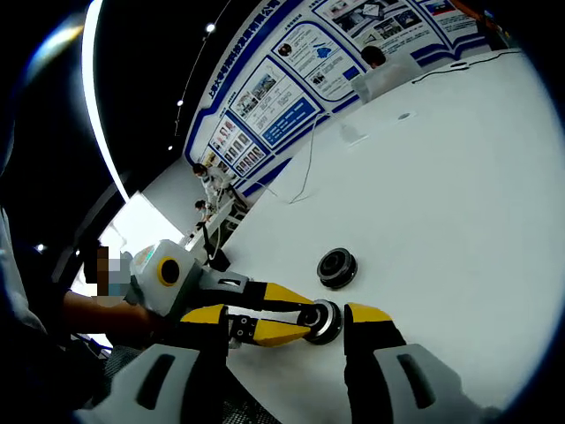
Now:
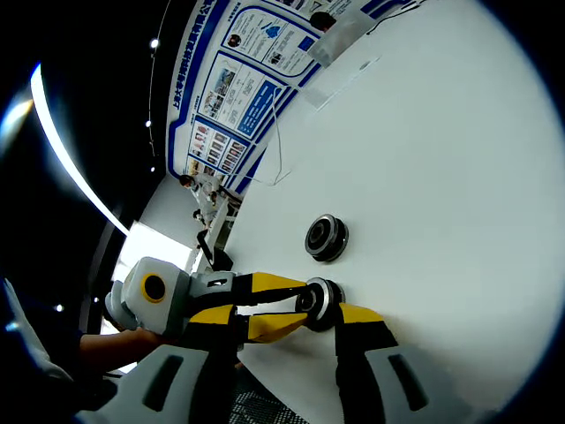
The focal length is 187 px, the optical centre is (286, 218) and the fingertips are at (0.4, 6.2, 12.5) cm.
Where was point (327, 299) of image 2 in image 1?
[330, 320]
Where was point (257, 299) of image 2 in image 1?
[264, 306]
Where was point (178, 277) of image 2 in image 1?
[192, 267]
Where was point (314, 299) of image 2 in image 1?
[318, 317]
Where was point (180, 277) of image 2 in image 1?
[194, 267]
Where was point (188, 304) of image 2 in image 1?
[193, 294]
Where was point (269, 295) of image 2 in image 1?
[278, 305]
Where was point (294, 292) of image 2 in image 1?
[300, 308]
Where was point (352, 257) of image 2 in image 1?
[358, 289]
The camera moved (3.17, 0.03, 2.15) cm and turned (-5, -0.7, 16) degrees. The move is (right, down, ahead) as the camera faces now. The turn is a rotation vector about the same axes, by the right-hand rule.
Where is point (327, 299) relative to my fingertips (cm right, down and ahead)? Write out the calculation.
Same point in image 1: (330, 320)
Lens distortion: too large to triangulate
Depth ~ 12.5 cm
Right of the camera ~ 3.0 cm
Down from the camera ~ 5.9 cm
Offset = (right, down, depth) - fingertips = (3.0, 5.9, 12.5) - (0.4, 6.2, 12.5) = (2.6, -0.3, 0.0) cm
Is that point where the fingertips would close? maybe
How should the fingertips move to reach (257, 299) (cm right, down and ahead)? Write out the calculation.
Same point in image 1: (264, 306)
Lens distortion: too large to triangulate
Depth ~ 15.2 cm
Right of the camera ~ -2.5 cm
Down from the camera ~ 7.1 cm
Offset = (right, down, depth) - fingertips = (-2.5, 7.1, 15.2) - (0.4, 6.2, 12.5) = (-2.9, 0.9, 2.7) cm
Is that point where the fingertips would close? no
